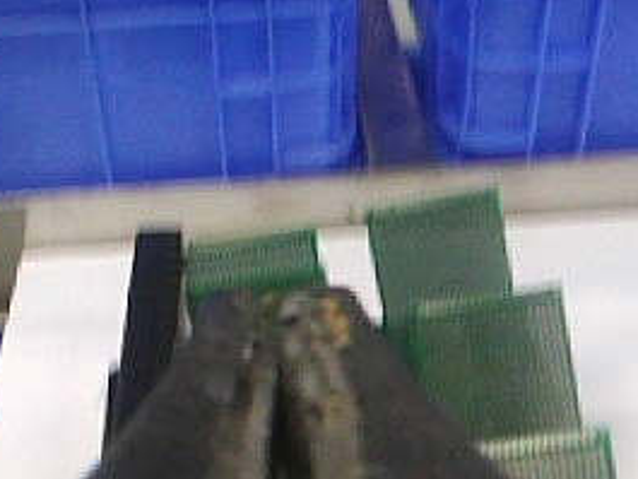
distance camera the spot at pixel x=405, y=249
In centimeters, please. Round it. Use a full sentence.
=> The estimated depth of the spot at pixel x=405, y=249 from the camera is 53 centimeters.
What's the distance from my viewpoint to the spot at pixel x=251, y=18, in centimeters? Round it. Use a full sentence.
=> Along the camera's viewing axis, the spot at pixel x=251, y=18 is 59 centimeters out.
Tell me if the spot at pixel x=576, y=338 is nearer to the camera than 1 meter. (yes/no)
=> yes
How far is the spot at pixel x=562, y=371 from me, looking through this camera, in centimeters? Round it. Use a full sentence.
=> Looking through the camera, the spot at pixel x=562, y=371 is about 47 centimeters away.
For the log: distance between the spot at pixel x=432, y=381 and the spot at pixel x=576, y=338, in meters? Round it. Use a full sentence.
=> The 3D distance between the spot at pixel x=432, y=381 and the spot at pixel x=576, y=338 comes to 0.16 meters.
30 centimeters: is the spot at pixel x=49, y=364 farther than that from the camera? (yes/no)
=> yes
